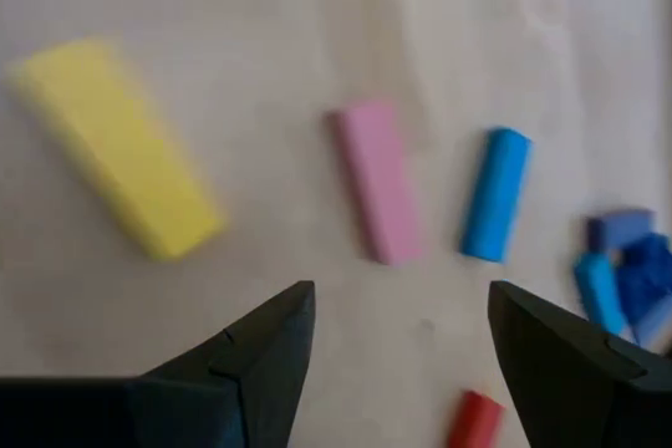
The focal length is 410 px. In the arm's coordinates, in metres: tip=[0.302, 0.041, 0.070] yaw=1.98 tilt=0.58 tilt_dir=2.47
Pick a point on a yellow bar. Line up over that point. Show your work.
Yellow bar: pixel (84, 92)
Going straight down, the gripper lands at: (294, 252)
Offset right in the image ≈ -0.074 m
Offset up in the image ≈ 0.057 m
Image right, in the arm's axes = (cos(yaw), sin(yaw)) = (cos(1.98), sin(1.98)) = (-0.398, 0.917)
Image up, in the arm's axes = (-sin(yaw), cos(yaw)) = (-0.917, -0.398)
Move = offset right × image right + offset up × image up = -0.074 × (-0.398, 0.917) + 0.057 × (-0.917, -0.398) = (-0.023, -0.091) m
New position = tip + move = (0.302, 0.041) + (-0.023, -0.091) = (0.279, -0.050) m
Distance to move = √((-0.023)² + (-0.091)²) = 0.094 m
Lined up before the move (within 0.02 m)? 0.094 ≥ 0.02, so no
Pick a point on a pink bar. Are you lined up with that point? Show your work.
Pink bar: pixel (366, 120)
Going straight down, the gripper lands at: (294, 252)
Offset right in the image ≈ 0.029 m
Offset up in the image ≈ 0.058 m
Image right, in the arm's axes = (cos(yaw), sin(yaw)) = (cos(1.98), sin(1.98)) = (-0.398, 0.917)
Image up, in the arm's axes = (-sin(yaw), cos(yaw)) = (-0.917, -0.398)
Move = offset right × image right + offset up × image up = 0.029 × (-0.398, 0.917) + 0.058 × (-0.917, -0.398) = (-0.065, 0.004) m
New position = tip + move = (0.302, 0.041) + (-0.065, 0.004) = (0.237, 0.045) m
Distance to move = √((-0.065)² + 0.004²) = 0.065 m
Lined up (within 0.02 m)? 0.065 ≥ 0.02, so no
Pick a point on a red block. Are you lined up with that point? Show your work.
Red block: pixel (477, 423)
Going straight down, the gripper lands at: (294, 252)
Offset right in the image ≈ 0.110 m
Offset up in the image ≈ -0.112 m
Image right, in the arm's axes = (cos(yaw), sin(yaw)) = (cos(1.98), sin(1.98)) = (-0.398, 0.917)
Image up, in the arm's axes = (-sin(yaw), cos(yaw)) = (-0.917, -0.398)
Move = offset right × image right + offset up × image up = 0.110 × (-0.398, 0.917) + (-0.112) × (-0.917, -0.398) = (0.059, 0.145) m
New position = tip + move = (0.302, 0.041) + (0.059, 0.145) = (0.361, 0.186) m
Distance to move = √(0.059² + 0.145²) = 0.157 m
Lined up (within 0.02 m)? 0.157 ≥ 0.02, so no
